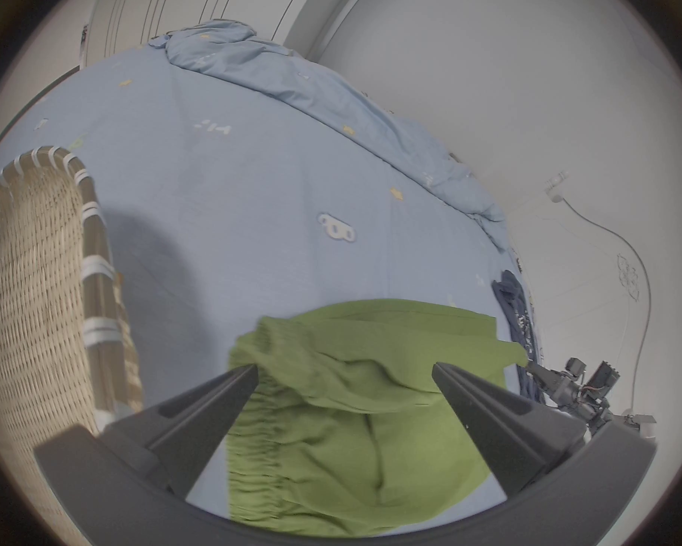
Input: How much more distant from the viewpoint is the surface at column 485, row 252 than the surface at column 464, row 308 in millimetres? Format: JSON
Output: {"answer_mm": 209}
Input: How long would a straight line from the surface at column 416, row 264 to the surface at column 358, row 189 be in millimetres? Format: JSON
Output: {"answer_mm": 143}
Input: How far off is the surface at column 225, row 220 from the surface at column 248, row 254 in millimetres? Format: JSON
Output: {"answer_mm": 40}
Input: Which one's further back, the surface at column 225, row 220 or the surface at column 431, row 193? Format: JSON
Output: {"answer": "surface at column 431, row 193"}
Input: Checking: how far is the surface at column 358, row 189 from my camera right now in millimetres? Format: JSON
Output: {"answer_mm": 279}
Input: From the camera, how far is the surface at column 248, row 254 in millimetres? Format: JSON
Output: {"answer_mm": 153}
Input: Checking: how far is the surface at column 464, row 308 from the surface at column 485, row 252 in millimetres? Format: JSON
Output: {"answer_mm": 335}
